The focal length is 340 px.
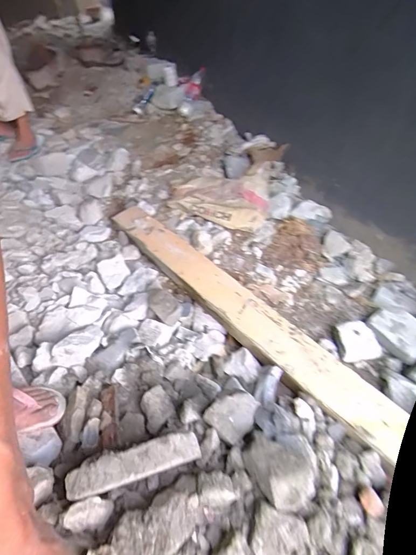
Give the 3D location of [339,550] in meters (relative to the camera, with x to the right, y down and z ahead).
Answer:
(0.210, 0.435, 0.547)

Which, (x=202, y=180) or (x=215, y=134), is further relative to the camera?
(x=215, y=134)

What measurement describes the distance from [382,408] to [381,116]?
88.0cm

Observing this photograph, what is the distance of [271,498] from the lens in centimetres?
57.1

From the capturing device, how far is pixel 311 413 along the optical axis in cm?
72.6

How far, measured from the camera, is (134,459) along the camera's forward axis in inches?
22.52

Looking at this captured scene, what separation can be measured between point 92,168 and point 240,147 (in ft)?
2.404

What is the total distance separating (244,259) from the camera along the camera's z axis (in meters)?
1.233

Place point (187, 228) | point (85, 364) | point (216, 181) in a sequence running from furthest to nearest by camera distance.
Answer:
1. point (216, 181)
2. point (187, 228)
3. point (85, 364)

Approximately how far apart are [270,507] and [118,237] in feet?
3.299

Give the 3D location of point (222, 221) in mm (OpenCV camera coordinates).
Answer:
(55, -214, 1315)

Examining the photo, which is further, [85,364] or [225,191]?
[225,191]

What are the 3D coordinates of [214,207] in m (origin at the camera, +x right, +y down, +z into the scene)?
(0.026, -0.273, 1.332)

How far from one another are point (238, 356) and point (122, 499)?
422mm

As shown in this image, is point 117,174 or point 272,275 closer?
point 272,275

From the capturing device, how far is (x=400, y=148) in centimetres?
115.8

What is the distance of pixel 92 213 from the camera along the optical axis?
135.4 cm

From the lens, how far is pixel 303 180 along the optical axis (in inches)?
59.98

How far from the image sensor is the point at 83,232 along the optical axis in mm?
1285

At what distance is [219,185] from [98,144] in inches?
34.71

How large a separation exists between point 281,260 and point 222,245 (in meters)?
0.224

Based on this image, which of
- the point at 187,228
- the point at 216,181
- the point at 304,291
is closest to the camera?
the point at 304,291

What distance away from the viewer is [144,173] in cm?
165.1
